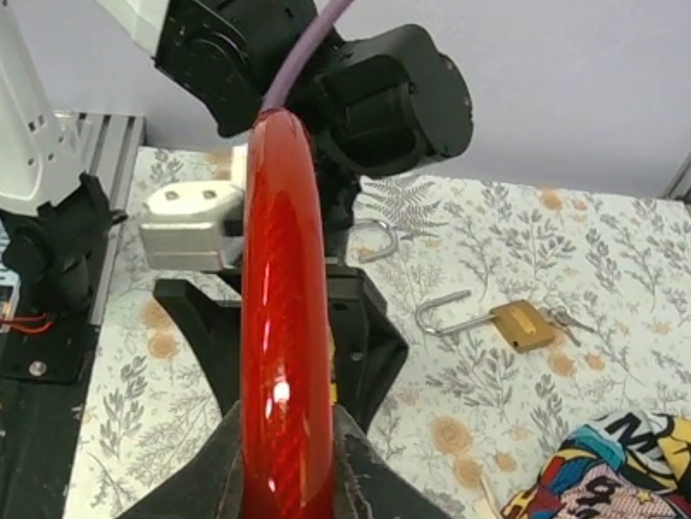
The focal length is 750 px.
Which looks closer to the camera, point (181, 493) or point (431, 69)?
point (181, 493)

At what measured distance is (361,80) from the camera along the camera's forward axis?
382 millimetres

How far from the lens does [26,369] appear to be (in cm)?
65.2

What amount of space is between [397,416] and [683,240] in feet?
1.580

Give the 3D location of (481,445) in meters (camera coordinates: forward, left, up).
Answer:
(0.691, -0.126, -0.174)

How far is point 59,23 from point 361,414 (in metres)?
0.651

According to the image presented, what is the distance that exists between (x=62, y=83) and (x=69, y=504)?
1.766 ft

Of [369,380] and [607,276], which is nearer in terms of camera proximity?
[369,380]

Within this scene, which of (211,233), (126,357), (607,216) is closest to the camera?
(211,233)

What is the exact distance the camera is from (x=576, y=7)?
2.849 ft

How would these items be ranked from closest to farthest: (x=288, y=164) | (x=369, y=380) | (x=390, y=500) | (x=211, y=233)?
(x=390, y=500)
(x=288, y=164)
(x=211, y=233)
(x=369, y=380)

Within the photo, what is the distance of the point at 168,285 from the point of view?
39.2 centimetres

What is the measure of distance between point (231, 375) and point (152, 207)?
0.423 ft

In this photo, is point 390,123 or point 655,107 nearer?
point 390,123

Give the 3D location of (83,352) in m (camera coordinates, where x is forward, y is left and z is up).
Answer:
(0.677, 0.245, -0.087)

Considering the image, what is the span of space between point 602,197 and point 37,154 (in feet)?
2.310

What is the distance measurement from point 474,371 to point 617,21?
437mm

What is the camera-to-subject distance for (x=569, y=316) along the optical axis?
82.9 centimetres

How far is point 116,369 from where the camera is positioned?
0.677 metres

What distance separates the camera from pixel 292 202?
0.391 feet

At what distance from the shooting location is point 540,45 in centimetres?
89.8

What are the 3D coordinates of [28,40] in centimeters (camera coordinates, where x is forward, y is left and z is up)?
(85.9, 36.6, 25.2)

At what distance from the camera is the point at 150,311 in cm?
73.1
